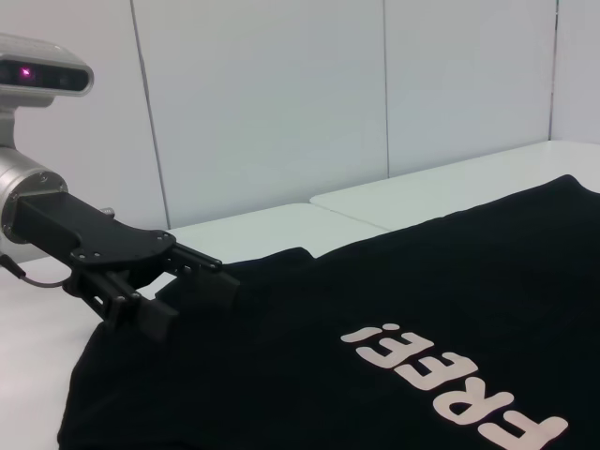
How far is the spot at (495, 252) from where the picture was taken, in cm?
Answer: 59.8
Camera distance of the spot at (484, 50), in cm?
Answer: 100.8
I wonder if the spot at (386, 20) is further away from the camera than the spot at (460, 348). Yes or no?
Answer: yes
Camera-to-spot at (237, 369) range, in cm?
Answer: 41.2
Can you measure the spot at (129, 171) to the spot at (495, 252), in cm?
Answer: 47.3
